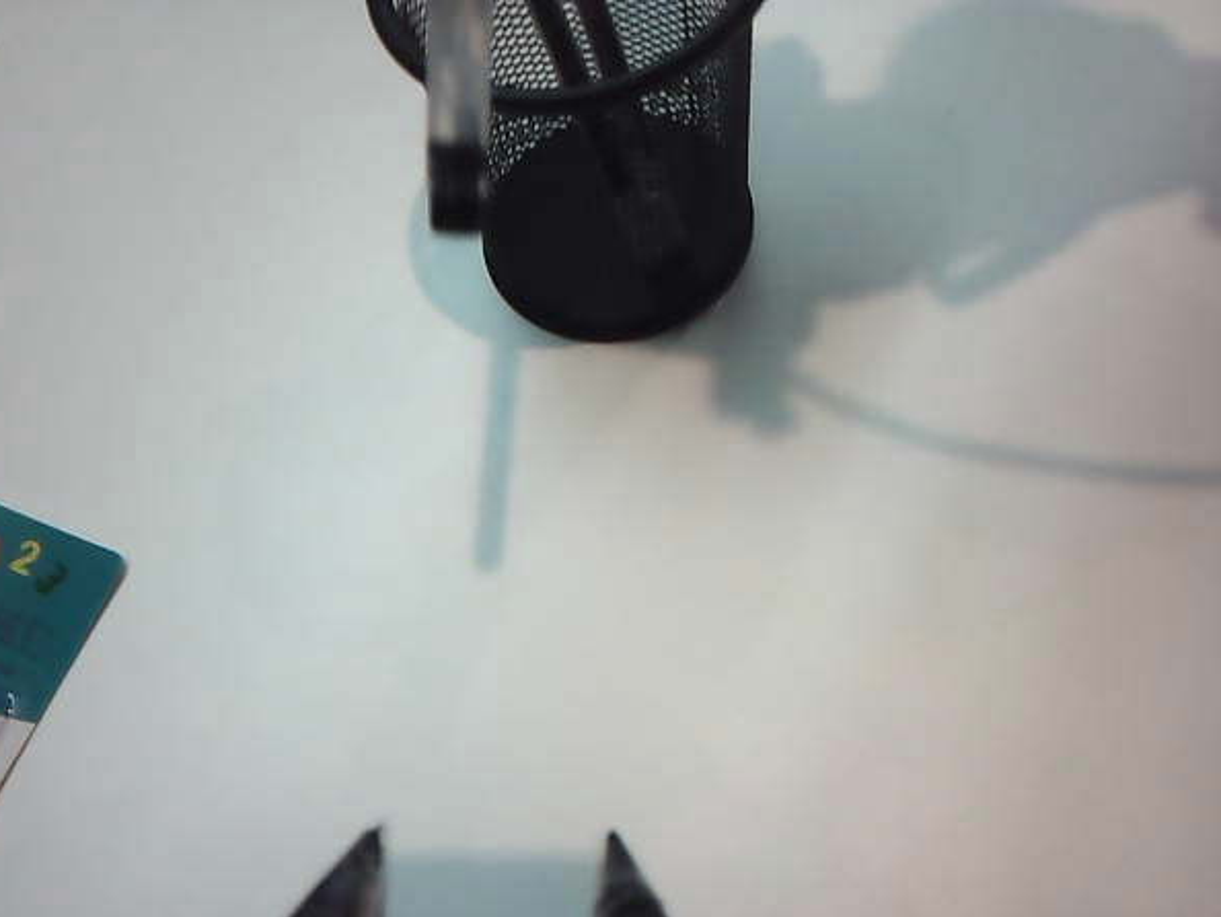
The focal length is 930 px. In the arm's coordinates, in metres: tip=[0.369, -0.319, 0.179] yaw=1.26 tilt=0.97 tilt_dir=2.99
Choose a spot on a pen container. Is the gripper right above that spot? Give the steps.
Pen container: at (625, 87)
Where the gripper would land: (674, 914)
Gap right in the image ≈ 0.009 m, ignoring height (the point only appears left of the landing spot because of the viewpoint)
Gap up in the image ≈ 0.147 m
Image right, in the arm's axes = (cos(yaw), sin(yaw)) = (cos(1.26), sin(1.26)) = (0.306, 0.952)
Image up, in the arm's axes = (-sin(yaw), cos(yaw)) = (-0.952, 0.306)
Move = gap right * image right + gap up * image up = 0.009 * (0.306, 0.952) + 0.147 * (-0.952, 0.306) = (-0.137, 0.054) m
New position = tip + move = (0.369, -0.319) + (-0.137, 0.054) = (0.232, -0.265) m
Distance to move = sqrt((-0.137)^2 + 0.054^2) = 0.147 m
Lined up (within 0.02 m)? 0.147 >= 0.02, so no
